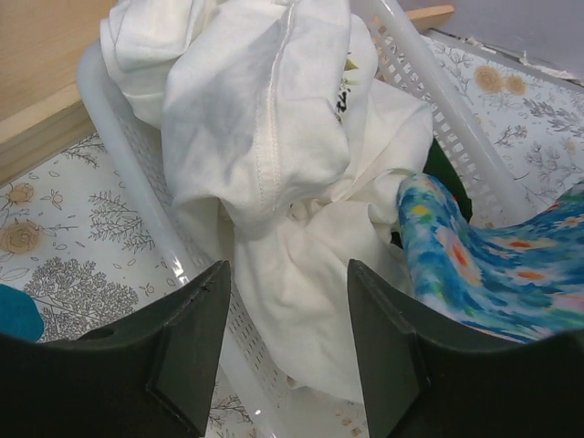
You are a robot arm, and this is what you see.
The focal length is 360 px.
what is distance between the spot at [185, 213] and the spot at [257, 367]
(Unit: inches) Approx. 4.8 inches.
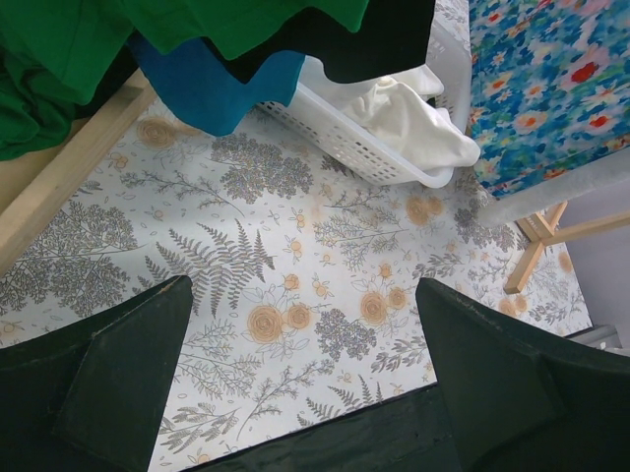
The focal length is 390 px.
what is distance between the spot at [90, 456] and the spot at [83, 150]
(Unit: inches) Approx. 12.3 inches.
